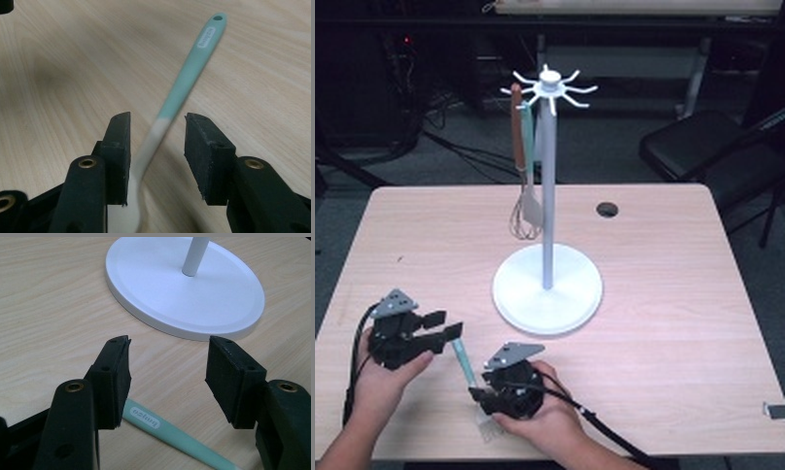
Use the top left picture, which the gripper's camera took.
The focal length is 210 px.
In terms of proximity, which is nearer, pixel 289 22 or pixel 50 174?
pixel 50 174

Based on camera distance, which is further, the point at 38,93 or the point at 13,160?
the point at 38,93

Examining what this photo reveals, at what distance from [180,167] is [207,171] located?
0.149ft

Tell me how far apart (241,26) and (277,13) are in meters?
0.030

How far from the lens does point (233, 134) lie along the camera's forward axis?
123 mm

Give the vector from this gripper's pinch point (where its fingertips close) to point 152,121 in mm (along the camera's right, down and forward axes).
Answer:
(-2, -3, 22)

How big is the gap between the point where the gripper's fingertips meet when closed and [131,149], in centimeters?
2.5

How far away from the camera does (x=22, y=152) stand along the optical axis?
137mm

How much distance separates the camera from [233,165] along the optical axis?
71mm

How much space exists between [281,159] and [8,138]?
17.4 cm

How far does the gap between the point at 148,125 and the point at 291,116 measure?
0.082 m

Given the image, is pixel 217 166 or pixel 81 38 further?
pixel 81 38

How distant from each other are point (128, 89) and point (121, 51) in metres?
0.043

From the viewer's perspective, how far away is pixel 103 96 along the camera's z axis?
15.2 cm

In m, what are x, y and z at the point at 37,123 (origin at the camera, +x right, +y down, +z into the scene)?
(-0.086, 0.005, 0.148)

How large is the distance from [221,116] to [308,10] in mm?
116

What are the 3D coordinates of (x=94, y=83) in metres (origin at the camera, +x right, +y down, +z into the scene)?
(-0.047, -0.026, 0.160)

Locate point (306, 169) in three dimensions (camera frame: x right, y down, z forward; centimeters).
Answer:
(7.4, 2.6, 10.9)

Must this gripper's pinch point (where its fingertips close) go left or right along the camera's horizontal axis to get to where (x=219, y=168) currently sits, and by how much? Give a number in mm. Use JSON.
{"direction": "right", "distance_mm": 20}

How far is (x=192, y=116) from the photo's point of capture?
0.091m

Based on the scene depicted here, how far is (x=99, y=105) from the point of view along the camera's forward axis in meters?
0.148

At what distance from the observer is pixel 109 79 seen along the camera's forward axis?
0.161 metres

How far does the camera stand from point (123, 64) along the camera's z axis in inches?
6.55

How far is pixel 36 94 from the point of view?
164 millimetres

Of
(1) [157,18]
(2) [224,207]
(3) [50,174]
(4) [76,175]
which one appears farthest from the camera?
(1) [157,18]

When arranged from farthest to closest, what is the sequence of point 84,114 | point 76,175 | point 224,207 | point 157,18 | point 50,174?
1. point 157,18
2. point 84,114
3. point 50,174
4. point 224,207
5. point 76,175

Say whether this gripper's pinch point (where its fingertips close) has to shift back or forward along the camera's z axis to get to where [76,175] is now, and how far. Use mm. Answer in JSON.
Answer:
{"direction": "back", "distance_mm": 52}
